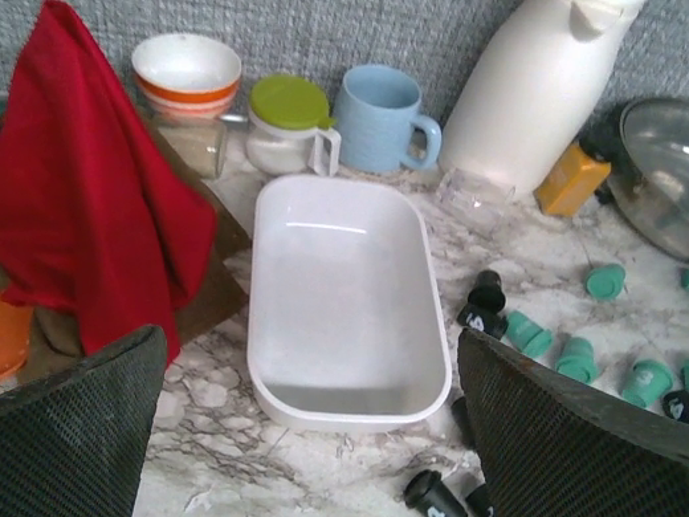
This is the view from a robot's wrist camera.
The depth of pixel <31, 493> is 76 mm.
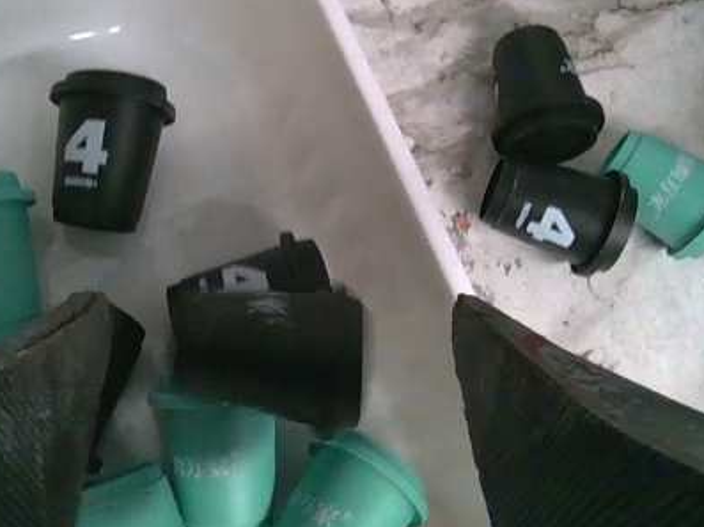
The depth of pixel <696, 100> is 284 mm.
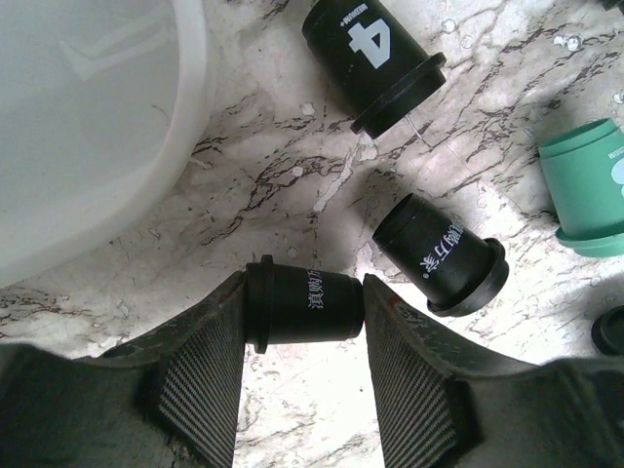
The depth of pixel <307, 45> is 128 mm.
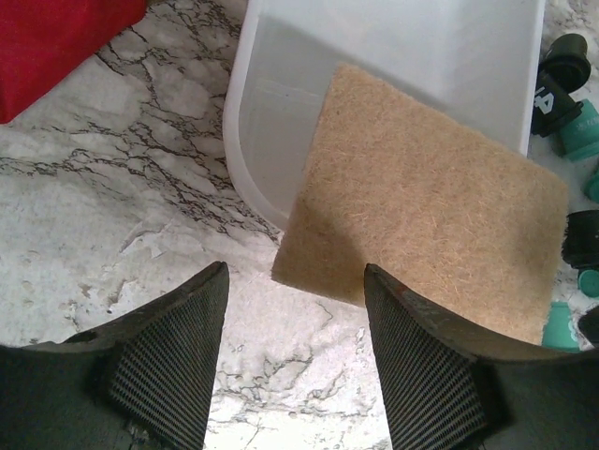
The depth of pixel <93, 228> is 184 mm.
